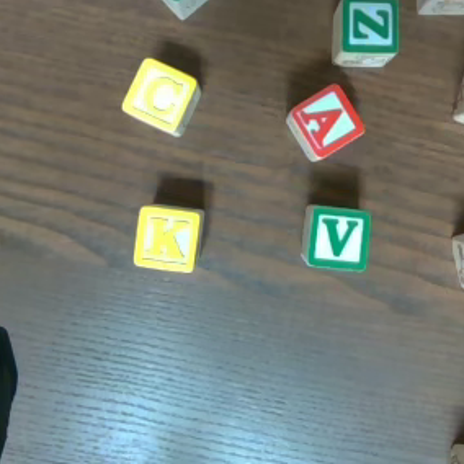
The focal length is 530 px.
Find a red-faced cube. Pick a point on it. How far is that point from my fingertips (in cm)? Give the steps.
Where the fingertips would meet: pixel (259, 358), depth ≈ 9.5 cm
Red-faced cube: pixel (324, 123), depth ≈ 26.9 cm
Forward = object depth − fingertip depth = 26.9 − 9.5 = 17.4 cm
Right of the fingertips ≈ 3.1 cm
Down from the fingertips ≈ -5.8 cm
Total distance = √(forward² + right² + down²) = √(17.4² + 3.1² + (-5.8)²) = 18.6 cm
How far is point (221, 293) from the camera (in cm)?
29.4
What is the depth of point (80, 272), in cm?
29.1
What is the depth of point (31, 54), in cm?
29.4
